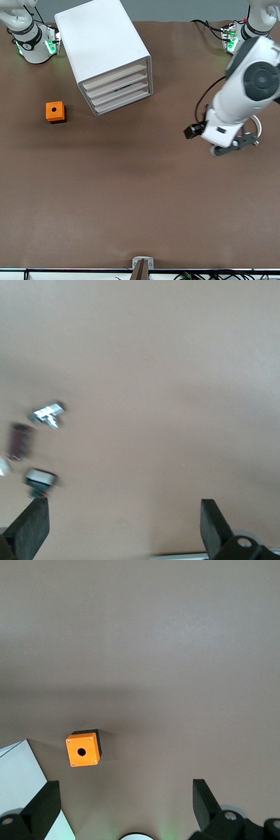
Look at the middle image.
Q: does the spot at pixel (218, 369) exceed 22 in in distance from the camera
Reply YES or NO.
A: NO
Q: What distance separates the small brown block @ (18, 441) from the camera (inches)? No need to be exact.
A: 18 in
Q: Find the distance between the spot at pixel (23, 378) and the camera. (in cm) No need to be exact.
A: 44 cm
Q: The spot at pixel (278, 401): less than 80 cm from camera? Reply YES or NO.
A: YES
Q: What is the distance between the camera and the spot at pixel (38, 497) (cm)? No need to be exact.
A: 50 cm
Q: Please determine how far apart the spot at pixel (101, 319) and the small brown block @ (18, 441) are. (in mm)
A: 252 mm
